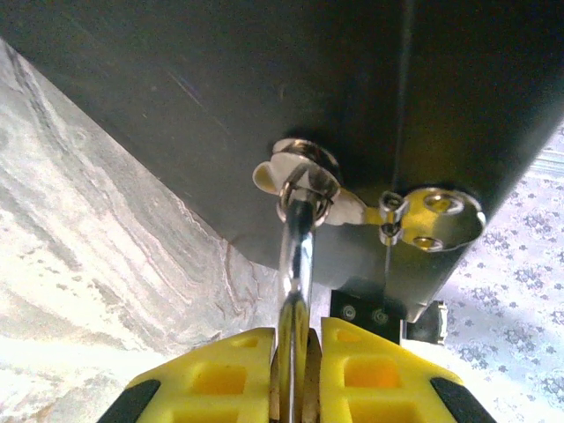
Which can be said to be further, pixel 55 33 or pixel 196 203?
pixel 196 203

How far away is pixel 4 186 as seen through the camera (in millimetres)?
68

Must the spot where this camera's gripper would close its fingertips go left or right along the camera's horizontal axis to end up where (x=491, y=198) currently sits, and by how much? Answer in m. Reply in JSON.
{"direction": "right", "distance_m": 0.035}

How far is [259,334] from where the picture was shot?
8.1 cm

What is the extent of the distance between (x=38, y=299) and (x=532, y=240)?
79.5 cm

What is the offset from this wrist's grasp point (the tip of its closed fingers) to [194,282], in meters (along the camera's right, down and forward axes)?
(-0.038, -0.007, 0.046)

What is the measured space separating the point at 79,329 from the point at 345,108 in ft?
0.30

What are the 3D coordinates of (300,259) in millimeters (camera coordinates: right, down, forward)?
(2, 9, 63)

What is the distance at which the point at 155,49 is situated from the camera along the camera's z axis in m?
0.06

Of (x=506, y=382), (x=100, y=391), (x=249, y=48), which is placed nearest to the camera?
(x=249, y=48)

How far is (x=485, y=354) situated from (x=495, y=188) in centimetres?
68.0

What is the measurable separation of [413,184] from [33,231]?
0.08 m

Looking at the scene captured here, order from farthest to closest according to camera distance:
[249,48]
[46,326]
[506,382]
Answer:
[506,382], [46,326], [249,48]

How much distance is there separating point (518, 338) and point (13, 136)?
2.451 feet

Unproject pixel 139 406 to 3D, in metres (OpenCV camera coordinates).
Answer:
(-0.024, 0.031, 0.055)

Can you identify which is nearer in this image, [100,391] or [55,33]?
[55,33]

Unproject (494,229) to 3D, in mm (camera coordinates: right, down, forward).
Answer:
(419, 35, 689)

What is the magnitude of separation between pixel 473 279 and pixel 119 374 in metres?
0.69

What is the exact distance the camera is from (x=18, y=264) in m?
0.07

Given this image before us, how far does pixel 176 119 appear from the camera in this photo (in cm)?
7.3

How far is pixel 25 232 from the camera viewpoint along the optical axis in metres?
0.07

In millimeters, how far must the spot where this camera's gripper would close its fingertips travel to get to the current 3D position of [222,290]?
77

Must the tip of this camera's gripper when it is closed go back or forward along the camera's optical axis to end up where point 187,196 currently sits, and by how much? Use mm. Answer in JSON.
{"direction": "forward", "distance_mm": 20}

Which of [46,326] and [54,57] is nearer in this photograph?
[54,57]

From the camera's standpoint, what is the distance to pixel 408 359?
2.70 inches

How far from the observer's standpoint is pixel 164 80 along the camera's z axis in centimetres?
6.2

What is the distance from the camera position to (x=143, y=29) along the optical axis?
0.05 metres
